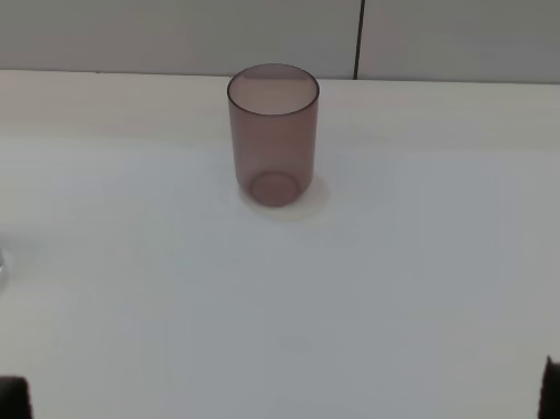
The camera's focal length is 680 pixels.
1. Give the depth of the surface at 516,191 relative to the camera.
Depth: 57.9 centimeters.
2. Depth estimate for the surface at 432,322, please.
Around 47.4 centimeters.
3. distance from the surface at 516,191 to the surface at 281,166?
Around 20.5 centimeters.
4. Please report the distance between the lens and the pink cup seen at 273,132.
Looks like 50.2 centimeters.
